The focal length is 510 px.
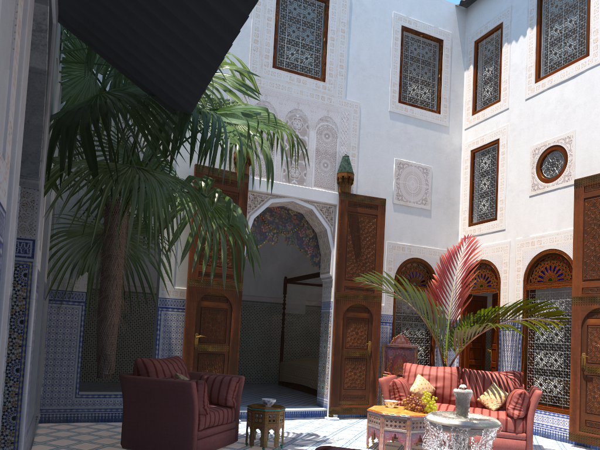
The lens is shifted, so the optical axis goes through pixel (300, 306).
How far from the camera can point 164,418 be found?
11.8 feet

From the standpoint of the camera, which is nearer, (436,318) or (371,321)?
(436,318)

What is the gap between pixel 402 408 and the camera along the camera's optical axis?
439 cm

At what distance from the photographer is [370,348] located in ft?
19.1

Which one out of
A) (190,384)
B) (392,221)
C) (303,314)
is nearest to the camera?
(190,384)

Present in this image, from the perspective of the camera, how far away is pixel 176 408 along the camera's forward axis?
356 centimetres

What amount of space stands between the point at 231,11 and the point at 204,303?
3314 mm

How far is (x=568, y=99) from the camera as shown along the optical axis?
17.1 ft

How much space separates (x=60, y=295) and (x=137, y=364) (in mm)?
1377

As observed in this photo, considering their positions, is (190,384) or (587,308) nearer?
(190,384)

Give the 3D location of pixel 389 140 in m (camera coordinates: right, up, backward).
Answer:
(1.08, 1.98, -6.15)

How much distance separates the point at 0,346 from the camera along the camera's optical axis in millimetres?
1384

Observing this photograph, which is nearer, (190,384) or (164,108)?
(164,108)

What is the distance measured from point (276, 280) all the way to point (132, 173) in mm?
5680

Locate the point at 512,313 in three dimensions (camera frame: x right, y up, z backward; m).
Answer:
(1.91, -0.06, -4.63)

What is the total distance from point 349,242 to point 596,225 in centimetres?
241

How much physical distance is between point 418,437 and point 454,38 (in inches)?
208

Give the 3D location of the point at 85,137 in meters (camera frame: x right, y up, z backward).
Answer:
(-1.13, 0.89, -2.70)

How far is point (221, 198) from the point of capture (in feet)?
12.8

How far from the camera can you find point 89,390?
6.32 m

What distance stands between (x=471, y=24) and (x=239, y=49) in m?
3.22

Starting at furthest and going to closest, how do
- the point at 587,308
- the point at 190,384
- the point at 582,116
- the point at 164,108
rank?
the point at 582,116
the point at 587,308
the point at 190,384
the point at 164,108

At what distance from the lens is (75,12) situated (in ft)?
8.62
